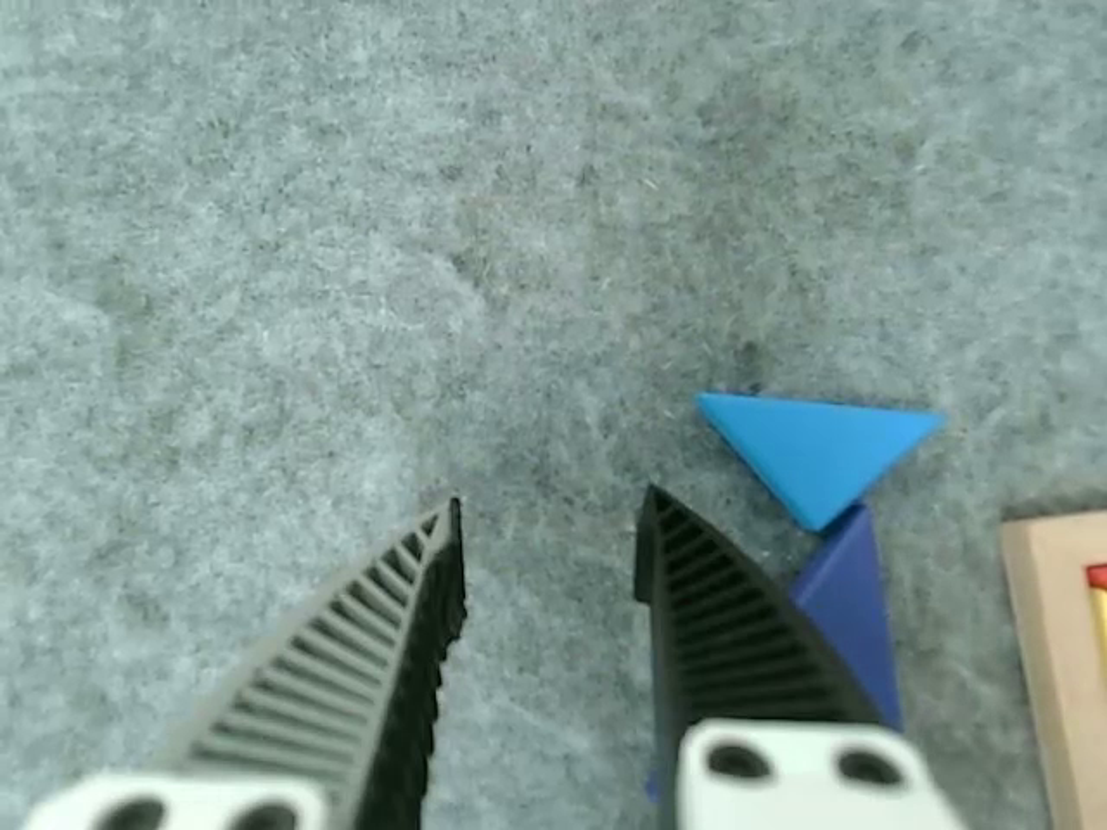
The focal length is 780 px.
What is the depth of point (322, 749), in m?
0.078
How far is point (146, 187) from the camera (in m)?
0.164
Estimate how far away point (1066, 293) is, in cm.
16.6
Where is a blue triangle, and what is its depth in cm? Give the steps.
Location: (817, 453)
Edge pixels: (811, 528), (822, 403)
Size in pixels = √((822 − 811)² + (528 − 403)²) = 125 px
True size ≈ 2.4 cm
Depth = focal length × true size ÷ size in pixels = 780 × 2.4 ÷ 125 = 15.0 cm
